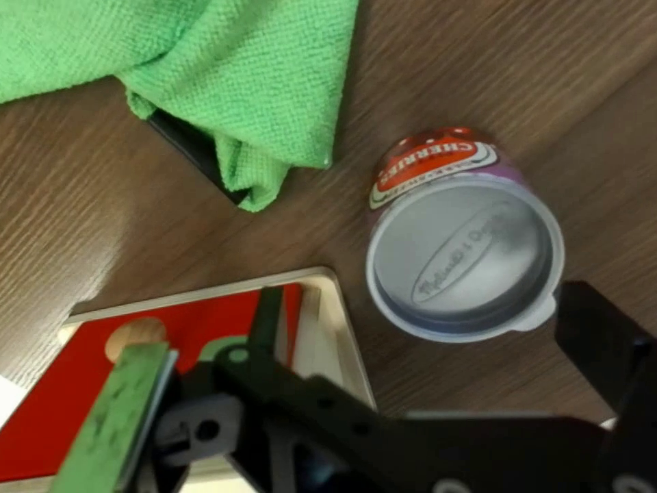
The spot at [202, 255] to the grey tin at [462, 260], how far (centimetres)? 12.8
